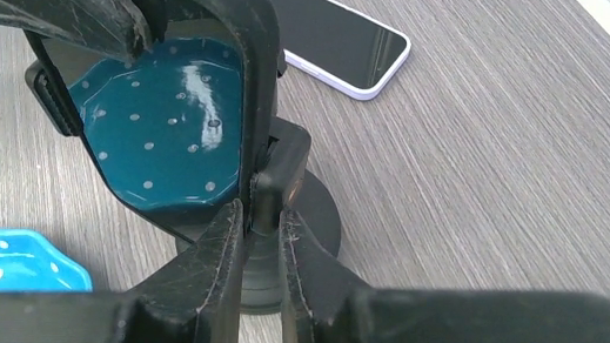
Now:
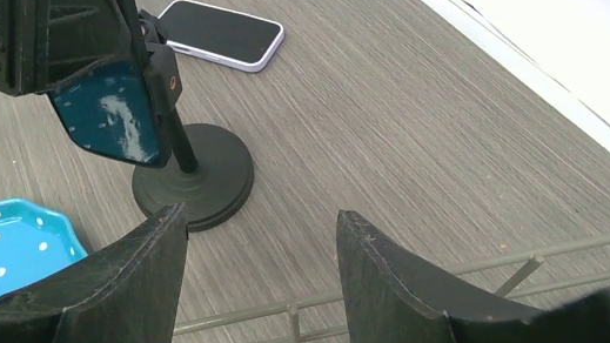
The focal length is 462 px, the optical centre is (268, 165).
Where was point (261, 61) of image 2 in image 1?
[375, 88]
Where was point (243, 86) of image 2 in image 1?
[346, 118]
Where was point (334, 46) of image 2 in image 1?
[476, 81]
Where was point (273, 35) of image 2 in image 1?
[395, 52]
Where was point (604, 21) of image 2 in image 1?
out of view
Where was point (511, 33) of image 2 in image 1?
out of view
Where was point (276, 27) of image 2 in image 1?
[401, 41]
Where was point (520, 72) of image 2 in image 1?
out of view
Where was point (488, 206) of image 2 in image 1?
out of view
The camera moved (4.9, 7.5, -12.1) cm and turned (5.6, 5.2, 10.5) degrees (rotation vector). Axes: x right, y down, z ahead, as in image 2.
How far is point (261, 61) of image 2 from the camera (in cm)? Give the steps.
Same point in image 1: (375, 88)
Lens distortion: small
Without the rotation = (375, 88) rotated by (-5.6, -5.2, -10.5) degrees = (320, 121)
Disparity in y = 121 - 61 = 60 px
Pixels from centre = 121 - 165 = -44 px
Depth = (focal length * move down - pixels from centre * move ahead) / disparity = (462 * 7.5 - (-44) * (-12.1)) / 60 = (3465 - 532.4) / 60 = 2932.6 / 60 = 48.9 cm
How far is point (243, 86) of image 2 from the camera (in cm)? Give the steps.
Same point in image 1: (346, 118)
Lens distortion: small
Without the rotation = (346, 118) rotated by (-5.6, -5.2, -10.5) degrees = (298, 154)
Disparity in y = 154 - 86 = 68 px
Pixels from centre = 154 - 165 = -11 px
Depth = (focal length * move down - pixels from centre * move ahead) / disparity = (462 * 7.5 - (-11) * (-12.1)) / 68 = (3465 - 133.1) / 68 = 3331.9 / 68 = 49.0 cm
